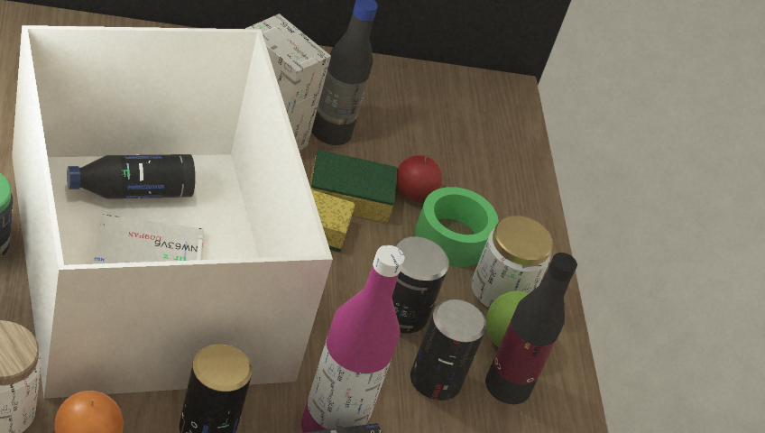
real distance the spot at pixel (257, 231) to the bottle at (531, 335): 0.40 m
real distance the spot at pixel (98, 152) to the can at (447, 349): 0.56 m
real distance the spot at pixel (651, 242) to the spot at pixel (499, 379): 1.42 m
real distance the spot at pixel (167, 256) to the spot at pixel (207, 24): 0.49 m
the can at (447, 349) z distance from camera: 1.77 m
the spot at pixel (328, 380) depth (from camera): 1.67 m
